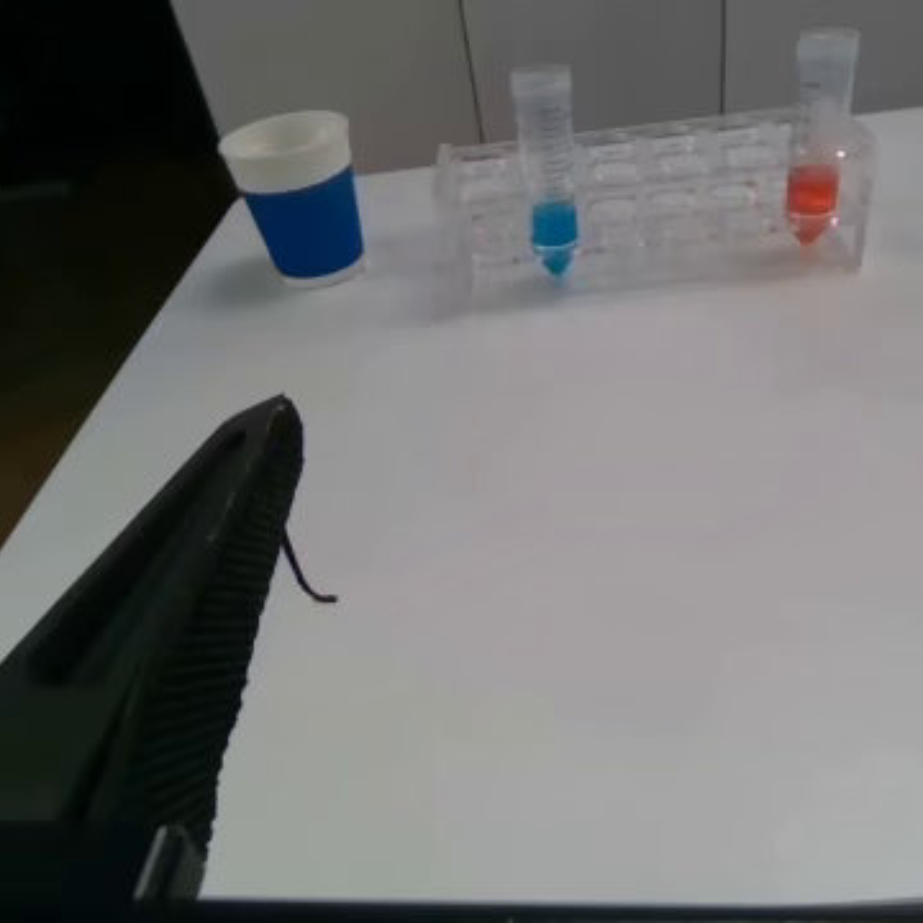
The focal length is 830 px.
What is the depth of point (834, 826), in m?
0.241
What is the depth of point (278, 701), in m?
0.299
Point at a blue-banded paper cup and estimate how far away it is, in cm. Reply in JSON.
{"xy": [324, 242], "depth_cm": 51.5}
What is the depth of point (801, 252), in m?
0.483
